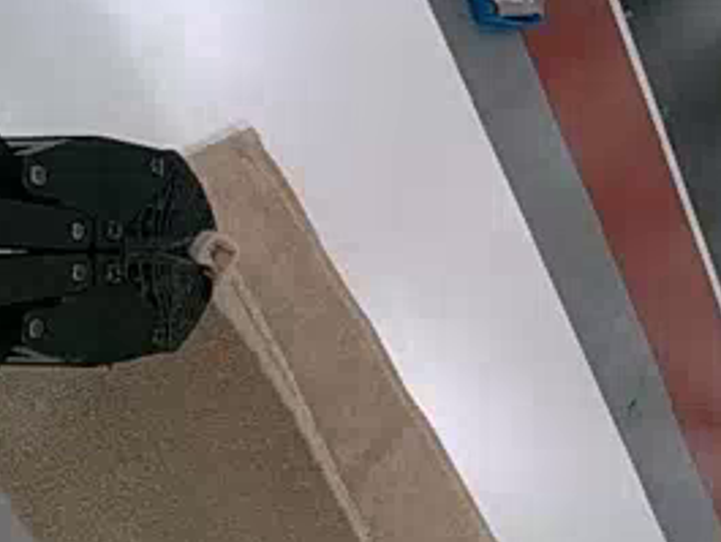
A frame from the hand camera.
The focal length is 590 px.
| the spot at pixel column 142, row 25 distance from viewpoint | 31.1 centimetres |
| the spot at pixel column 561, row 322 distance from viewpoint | 51.4 centimetres |
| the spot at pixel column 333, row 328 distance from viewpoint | 36.3 centimetres |
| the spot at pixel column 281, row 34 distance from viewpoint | 36.6 centimetres |
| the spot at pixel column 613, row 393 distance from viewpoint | 210.8 centimetres |
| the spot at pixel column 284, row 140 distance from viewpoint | 36.0 centimetres |
